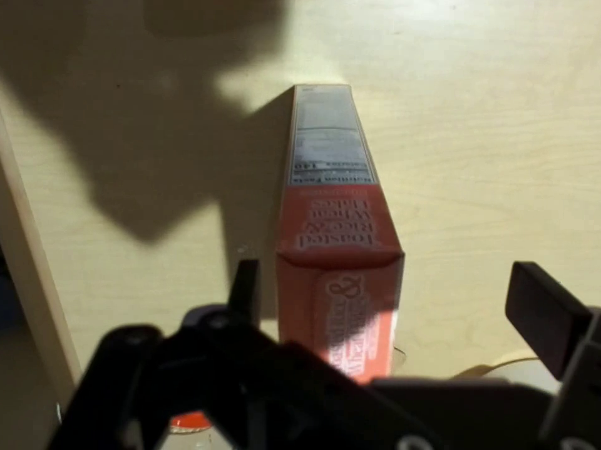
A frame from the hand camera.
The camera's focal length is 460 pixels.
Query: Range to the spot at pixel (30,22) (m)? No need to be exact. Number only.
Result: 0.39
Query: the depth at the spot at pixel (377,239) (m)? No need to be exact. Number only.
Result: 0.18
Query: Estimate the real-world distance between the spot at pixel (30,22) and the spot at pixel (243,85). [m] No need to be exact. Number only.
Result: 0.18
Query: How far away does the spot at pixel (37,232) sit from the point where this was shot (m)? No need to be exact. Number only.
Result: 0.49
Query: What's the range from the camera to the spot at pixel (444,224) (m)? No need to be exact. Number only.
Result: 0.48
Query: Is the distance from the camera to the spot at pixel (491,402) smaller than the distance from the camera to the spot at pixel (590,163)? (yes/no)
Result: Yes
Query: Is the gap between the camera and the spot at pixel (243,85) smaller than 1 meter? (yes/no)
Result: Yes
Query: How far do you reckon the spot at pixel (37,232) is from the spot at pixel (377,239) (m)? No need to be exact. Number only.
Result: 0.44
